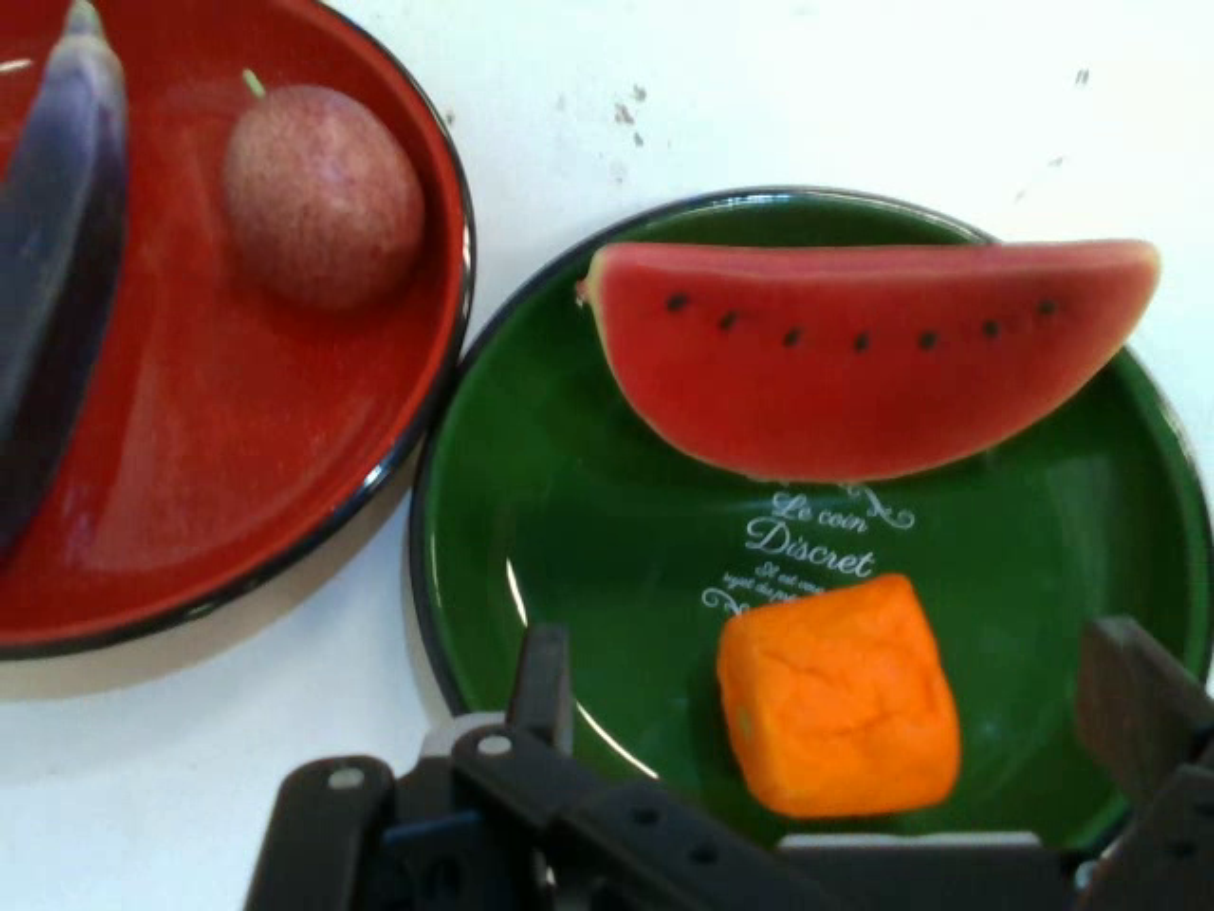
width (the reddish round fruit near column 323, row 190) = 5.7 cm.
the reddish round fruit near column 323, row 190 z-depth = 33.2 cm.
the long purple eggplant near column 65, row 179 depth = 35.5 cm.
the red plate near column 247, row 418 z-depth = 36.2 cm.
